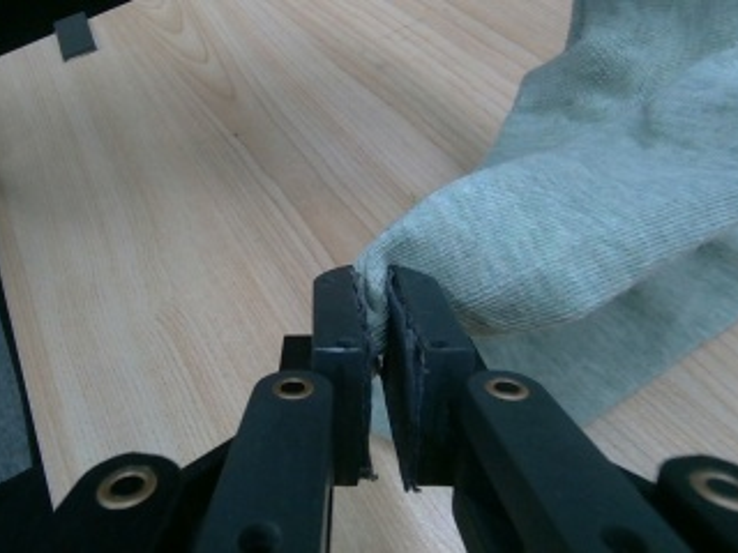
Find the depth of pixel (x=492, y=51).
Answer: ~25.1 centimetres
From where this photo was taken, how far away is pixel (x=234, y=510)?
Answer: ~4.9 centimetres
What's the camera depth reading for pixel (x=270, y=245)?
Answer: ~19.5 centimetres
Check whether pixel (x=58, y=160) lies at a greater depth than pixel (x=275, y=247). True or false?
Answer: True
how far between pixel (x=275, y=247) and pixel (x=58, y=160)
Answer: ~12.8 centimetres
At what distance from the camera does pixel (x=8, y=238) appear?
Answer: ~20.6 centimetres
Range to pixel (x=337, y=63)?
Answer: ~25.6 centimetres
